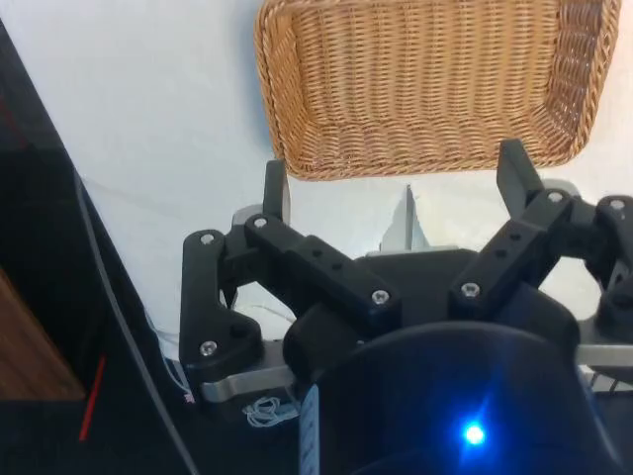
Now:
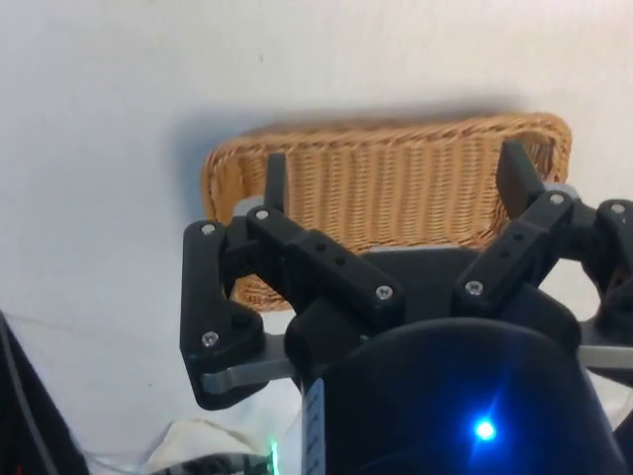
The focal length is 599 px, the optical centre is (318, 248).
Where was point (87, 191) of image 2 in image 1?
[155, 59]
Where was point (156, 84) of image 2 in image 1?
out of view
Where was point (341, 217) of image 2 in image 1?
[391, 88]
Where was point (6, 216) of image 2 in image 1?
[85, 84]
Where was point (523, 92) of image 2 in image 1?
out of view
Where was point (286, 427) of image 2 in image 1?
hidden
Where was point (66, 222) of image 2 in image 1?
[137, 91]
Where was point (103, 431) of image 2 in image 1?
[174, 312]
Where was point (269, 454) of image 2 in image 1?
hidden
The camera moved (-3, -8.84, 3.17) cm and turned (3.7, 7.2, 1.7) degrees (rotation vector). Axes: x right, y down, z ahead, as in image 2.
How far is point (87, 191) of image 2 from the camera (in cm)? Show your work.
Match in image 1: (155, 59)
Lens distortion: small
Without the rotation = (155, 59) rotated by (-3.7, -7.2, -1.7) degrees = (69, 100)
Disparity in y = 100 - 191 = -91 px
Pixels from centre = 100 - 248 = -148 px
Depth = (focal length * move down - pixels from centre * move ahead) / disparity = (599 * (-8.84) - (-148) * 3.17) / (-91) = (-5295.16 - (-469.16)) / (-91) = -4826 / (-91) = 53.0 cm
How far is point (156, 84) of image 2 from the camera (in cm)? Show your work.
Match in image 1: out of view, so can't triangulate
Estimated depth ≈ 47.2 cm
